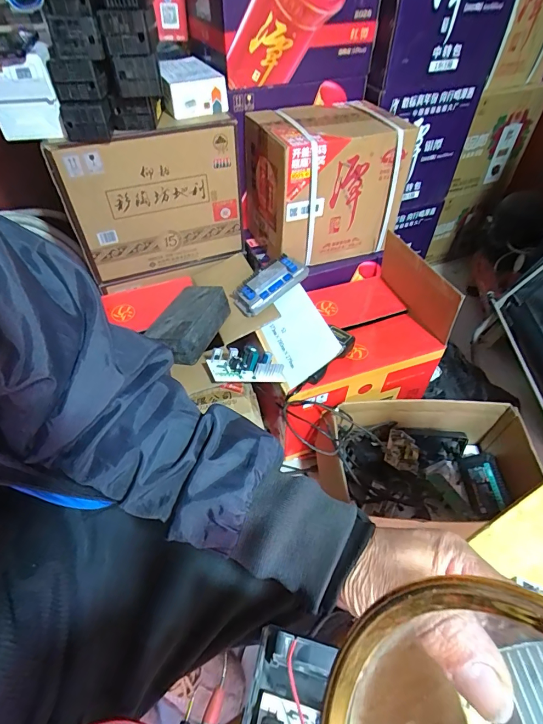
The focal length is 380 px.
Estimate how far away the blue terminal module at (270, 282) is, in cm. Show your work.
Edge pixels: (237, 308), (299, 263)
Actual size ≈ 17.3 cm
Size in pixels = √((299 - 237)² + (308 - 263)²) = 77 px
Depth = focal length × actual size / size in pixels = 380 × 17.3 / 77 = 85.4 cm
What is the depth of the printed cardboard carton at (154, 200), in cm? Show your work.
Edge pixels: (47, 168), (236, 123)
Actual size ≈ 44.4 cm
Size in pixels = √((236 - 47)² + (168 - 123)²) = 194 px
Depth = focal length × actual size / size in pixels = 380 × 44.4 / 194 = 87.0 cm
